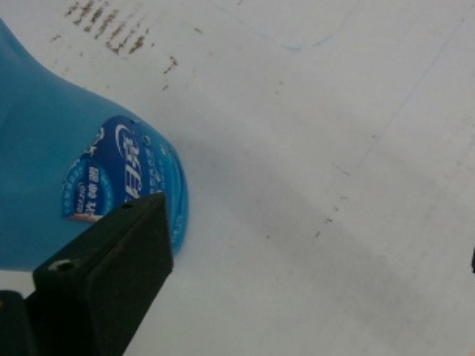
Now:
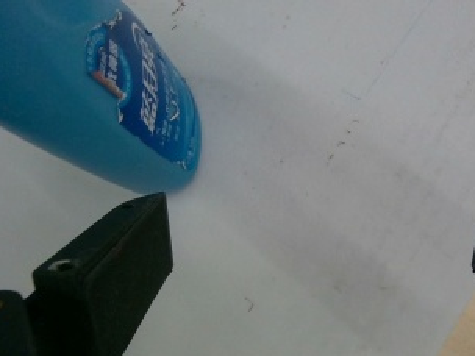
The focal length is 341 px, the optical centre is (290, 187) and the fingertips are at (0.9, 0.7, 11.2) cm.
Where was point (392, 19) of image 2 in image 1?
[386, 91]
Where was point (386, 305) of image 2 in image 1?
out of view
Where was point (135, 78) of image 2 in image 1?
[116, 192]
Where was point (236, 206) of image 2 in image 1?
[222, 282]
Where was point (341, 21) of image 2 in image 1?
[334, 90]
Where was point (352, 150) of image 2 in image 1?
[339, 228]
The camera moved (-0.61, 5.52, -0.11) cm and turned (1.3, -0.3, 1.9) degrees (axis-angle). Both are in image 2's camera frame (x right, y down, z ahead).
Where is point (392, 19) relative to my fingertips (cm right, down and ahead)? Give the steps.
Match in image 1: (386, 91)
Lens distortion: small
With the camera's turn undone = (386, 91) rotated by (-1.3, 0.3, -1.9) degrees = (384, 96)
Parallax in y = 96 - 19 = 77 px
Pixels from centre = 96 - 187 = -91 px
Depth = (focal length * move down - pixels from centre * move ahead) / parallax = (341 * 5.52 - (-91) * (-0.11)) / 77 = (1882.32 - 10.01) / 77 = 1872.31 / 77 = 24.3 cm
Right of the camera: about 7.4 cm
Down from the camera: about -12.1 cm
Offset = (right, down, depth) - fingertips = (7.4, -12.1, 24.3) - (0.9, 0.7, 11.2) = (6.5, -12.8, 13.1) cm
Between the fingers? no
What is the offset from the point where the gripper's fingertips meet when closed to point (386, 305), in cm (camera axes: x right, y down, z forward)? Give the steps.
Match in image 1: out of view, so can't triangulate
Estimated depth: about 20.0 cm
Right of the camera = (x - centre x) * depth / focal length = (386 - 290) * 20.0 / 341 = 5.6 cm
Down from the camera = (y - centre y) * depth / focal length = (305 - 187) * 20.0 / 341 = 6.9 cm
Offset = (right, down, depth) - fingertips = (5.6, 6.9, 20.0) - (0.9, 0.7, 11.2) = (4.7, 6.2, 8.8) cm
Between the fingers? no
